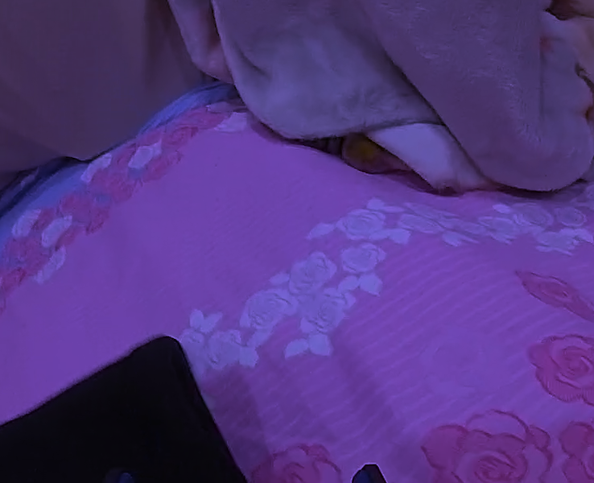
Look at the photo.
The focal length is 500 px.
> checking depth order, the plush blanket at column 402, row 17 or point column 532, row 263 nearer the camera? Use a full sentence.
When the plush blanket at column 402, row 17 and point column 532, row 263 are compared by distance to the camera, the closer is point column 532, row 263.
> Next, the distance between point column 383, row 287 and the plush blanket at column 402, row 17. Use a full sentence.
The distance separating point column 383, row 287 and the plush blanket at column 402, row 17 is roughly 6.3 inches.
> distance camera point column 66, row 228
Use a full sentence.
Point column 66, row 228 is at a depth of 16.2 inches.
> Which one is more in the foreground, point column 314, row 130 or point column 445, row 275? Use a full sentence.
Of point column 314, row 130 and point column 445, row 275, the shallower in depth is point column 445, row 275.
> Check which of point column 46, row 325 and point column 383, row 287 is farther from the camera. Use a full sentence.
Comparing how far point column 46, row 325 and point column 383, row 287 are from the camera, the farther is point column 46, row 325.
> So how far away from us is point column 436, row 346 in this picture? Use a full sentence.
From the look of it, point column 436, row 346 is 6.8 inches from the camera.
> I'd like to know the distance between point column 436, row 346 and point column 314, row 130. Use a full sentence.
Measured in 3D, the distance from point column 436, row 346 to point column 314, row 130 is 7.8 inches.
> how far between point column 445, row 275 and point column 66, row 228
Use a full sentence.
Point column 66, row 228 lies at a distance from point column 445, row 275 of about 13.3 inches.
